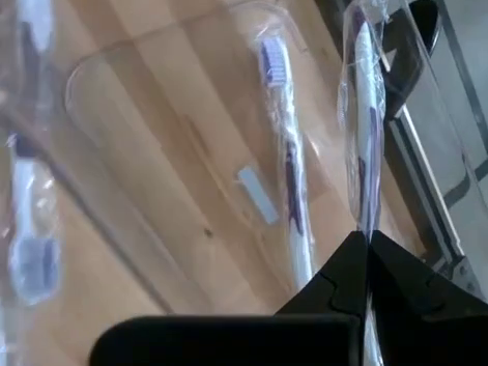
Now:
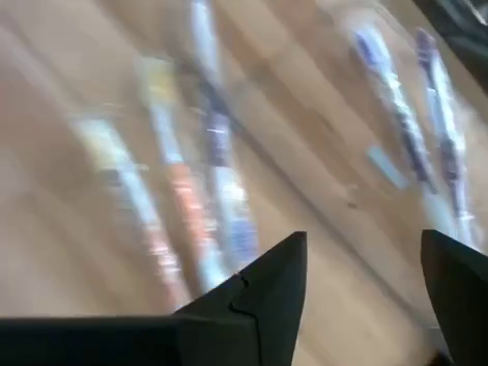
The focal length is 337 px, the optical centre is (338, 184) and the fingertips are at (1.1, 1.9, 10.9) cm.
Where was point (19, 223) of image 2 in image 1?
out of view
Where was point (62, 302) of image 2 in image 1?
out of view
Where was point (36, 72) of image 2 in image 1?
out of view
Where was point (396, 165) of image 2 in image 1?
[269, 194]
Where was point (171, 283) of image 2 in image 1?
out of view
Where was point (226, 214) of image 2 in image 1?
[21, 225]
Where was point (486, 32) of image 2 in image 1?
[388, 77]
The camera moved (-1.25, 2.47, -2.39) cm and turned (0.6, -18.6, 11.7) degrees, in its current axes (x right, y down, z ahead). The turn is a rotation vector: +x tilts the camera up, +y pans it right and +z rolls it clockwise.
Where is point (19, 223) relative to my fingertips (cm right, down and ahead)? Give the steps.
Same point in image 1: out of view, so can't triangulate
Estimated depth ≈ 18.8 cm
Right of the camera ≈ -18.1 cm
Down from the camera ≈ 2.2 cm
Offset = (right, down, depth) - fingertips = (-18.1, 2.2, 18.8) - (1.1, 1.9, 10.9) = (-19.2, 0.3, 7.9) cm
Between the fingers? no
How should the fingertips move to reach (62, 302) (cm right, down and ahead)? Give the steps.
Same point in image 1: out of view, so can't triangulate
Estimated depth ≈ 19.0 cm
Right of the camera ≈ -15.8 cm
Down from the camera ≈ 6.7 cm
Offset = (right, down, depth) - fingertips = (-15.8, 6.7, 19.0) - (1.1, 1.9, 10.9) = (-16.9, 4.8, 8.1) cm
Between the fingers? no
